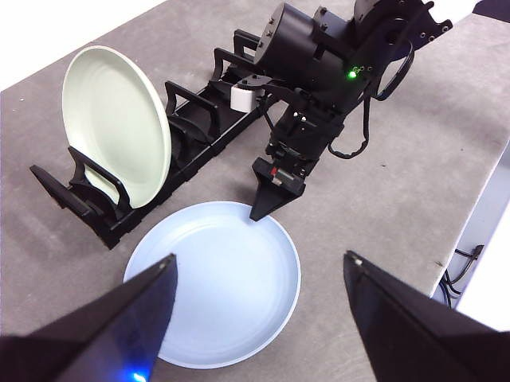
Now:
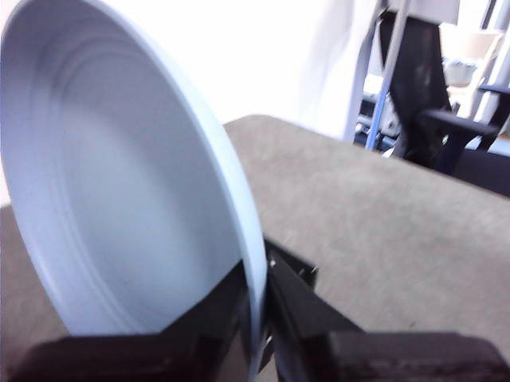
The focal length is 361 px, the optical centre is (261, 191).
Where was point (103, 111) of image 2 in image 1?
out of view
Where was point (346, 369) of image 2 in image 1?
on the gripper
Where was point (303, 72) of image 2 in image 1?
out of view
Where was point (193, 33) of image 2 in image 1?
out of view
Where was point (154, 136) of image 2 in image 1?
out of view
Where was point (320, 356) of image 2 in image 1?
on the gripper
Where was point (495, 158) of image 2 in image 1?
out of view
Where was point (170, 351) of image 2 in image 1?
on the gripper
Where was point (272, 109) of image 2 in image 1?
out of view
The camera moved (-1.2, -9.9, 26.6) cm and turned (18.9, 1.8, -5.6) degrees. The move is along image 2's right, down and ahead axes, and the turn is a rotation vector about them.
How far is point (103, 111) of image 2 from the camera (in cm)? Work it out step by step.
Same point in image 1: out of view, so can't triangulate
Depth ≈ 16.5 cm
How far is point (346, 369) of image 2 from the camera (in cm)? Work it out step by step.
Same point in image 1: it moves with the camera, so can't triangulate
Depth ≈ 5.2 cm
